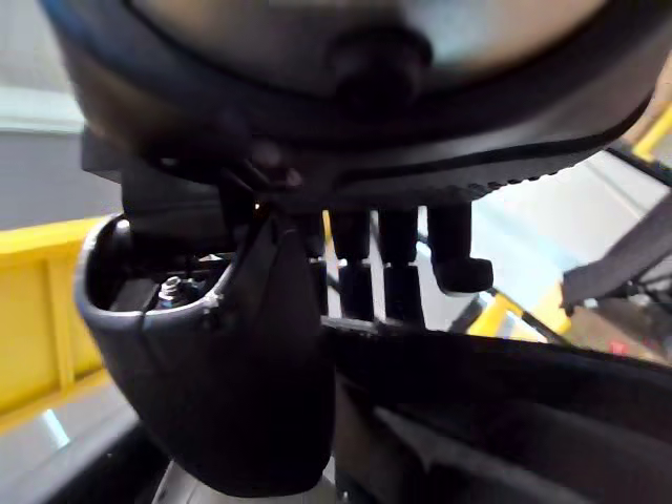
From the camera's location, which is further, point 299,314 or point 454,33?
point 299,314

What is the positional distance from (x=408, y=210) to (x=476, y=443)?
0.239ft

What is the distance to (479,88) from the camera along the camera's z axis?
54 mm

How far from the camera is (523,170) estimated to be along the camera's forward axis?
0.070 m

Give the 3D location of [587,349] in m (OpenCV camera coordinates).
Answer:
(0.047, 0.018, 0.060)

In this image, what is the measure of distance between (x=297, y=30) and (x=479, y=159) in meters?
0.041

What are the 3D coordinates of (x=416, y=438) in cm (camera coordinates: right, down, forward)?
(1.7, 4.2, 7.3)

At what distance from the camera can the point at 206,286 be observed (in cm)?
5.9

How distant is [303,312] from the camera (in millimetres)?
71

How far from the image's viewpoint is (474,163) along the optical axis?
66mm

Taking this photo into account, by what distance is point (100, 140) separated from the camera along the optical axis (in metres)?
0.060

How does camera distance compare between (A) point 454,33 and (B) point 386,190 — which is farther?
(B) point 386,190

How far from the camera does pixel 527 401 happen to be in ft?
0.201

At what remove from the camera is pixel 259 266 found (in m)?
0.061

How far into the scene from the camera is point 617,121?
0.206ft

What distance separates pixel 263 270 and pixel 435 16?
0.050 metres

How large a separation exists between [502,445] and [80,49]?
9.7cm

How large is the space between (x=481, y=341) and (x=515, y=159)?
3.9cm

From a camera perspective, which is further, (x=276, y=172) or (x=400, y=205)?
(x=400, y=205)

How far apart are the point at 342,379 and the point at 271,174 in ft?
0.184

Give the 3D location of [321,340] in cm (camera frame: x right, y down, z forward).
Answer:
(-0.5, 2.0, 7.6)
